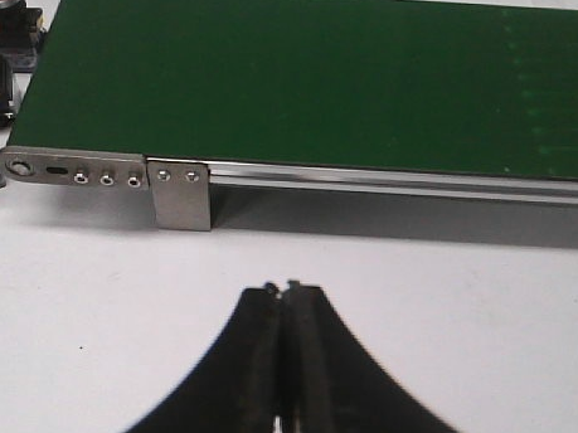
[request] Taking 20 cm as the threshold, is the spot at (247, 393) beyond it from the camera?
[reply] No.
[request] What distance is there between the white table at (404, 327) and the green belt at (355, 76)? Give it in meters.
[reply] 0.154 m.
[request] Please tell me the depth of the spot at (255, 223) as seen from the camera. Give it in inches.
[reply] 15.7 in.
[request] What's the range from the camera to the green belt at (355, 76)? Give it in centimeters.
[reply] 37.8 cm.
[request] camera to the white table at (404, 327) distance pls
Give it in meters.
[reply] 0.367 m.
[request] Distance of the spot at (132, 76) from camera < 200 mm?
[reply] No.
